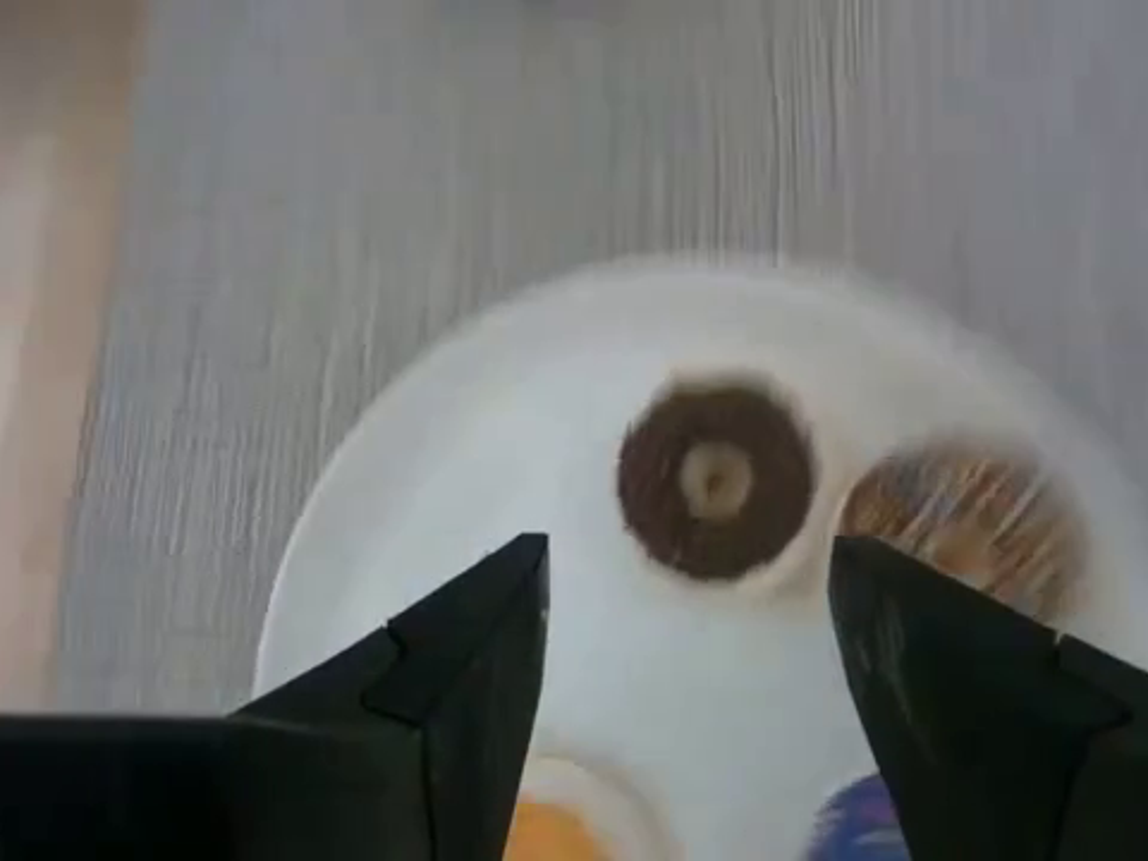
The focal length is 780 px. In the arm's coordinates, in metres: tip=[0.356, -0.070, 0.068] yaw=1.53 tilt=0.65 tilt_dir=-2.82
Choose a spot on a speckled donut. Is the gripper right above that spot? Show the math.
Speckled donut: at (965, 527)
Where the gripper would land: (723, 597)
Gap right in the picture ≈ 0.047 m
Gap up in the picture ≈ 0.011 m
Picture right, in the arm's axes = (cos(yaw), sin(yaw)) = (cos(1.53), sin(1.53)) = (0.041, 0.999)
Picture up, in the arm's axes = (-sin(yaw), cos(yaw)) = (-0.999, 0.041)
Move = gap right × picture right + gap up × picture up = 0.047 × (0.041, 0.999) + 0.011 × (-0.999, 0.041) = (-0.009, 0.047) m
Target = tip + move = (0.356, -0.070) + (-0.009, 0.047) = (0.347, -0.023) m
Distance to move = √((-0.009)² + 0.047²) = 0.048 m
Lined up (within 0.02 m)? 0.048 ≥ 0.02, so no
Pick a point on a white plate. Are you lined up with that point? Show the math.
White plate: at (448, 477)
Where the gripper would land: (723, 597)
Gap right in the picture ≈ -0.066 m
Gap up in the picture ≈ 0.030 m
Picture right, in the arm's axes = (cos(yaw), sin(yaw)) = (cos(1.53), sin(1.53)) = (0.041, 0.999)
Picture up, in the arm's axes = (-sin(yaw), cos(yaw)) = (-0.999, 0.041)
Move = gap right × picture right + gap up × picture up = -0.066 × (0.041, 0.999) + 0.030 × (-0.999, 0.041) = (-0.033, -0.065) m
Target = tip + move = (0.356, -0.070) + (-0.033, -0.065) = (0.323, -0.135) m
Distance to move = √((-0.033)² + (-0.065)²) = 0.073 m
Lined up (within 0.02 m)? 0.073 ≥ 0.02, so no
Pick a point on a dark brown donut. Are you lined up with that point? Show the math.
Dark brown donut: at (716, 481)
Where the gripper would land: (723, 597)
Gap right in the picture ≈ 0.000 m
Gap up in the picture ≈ 0.024 m
Picture right, in the arm's axes = (cos(yaw), sin(yaw)) = (cos(1.53), sin(1.53)) = (0.041, 0.999)
Picture up, in the arm's axes = (-sin(yaw), cos(yaw)) = (-0.999, 0.041)
Move = gap right × picture right + gap up × picture up = 0.000 × (0.041, 0.999) + 0.024 × (-0.999, 0.041) = (-0.024, 0.001) m
Target = tip + move = (0.356, -0.070) + (-0.024, 0.001) = (0.332, -0.069) m
Distance to move = √((-0.024)² + 0.001²) = 0.024 m
Lined up (within 0.02 m)? 0.024 ≥ 0.02, so no
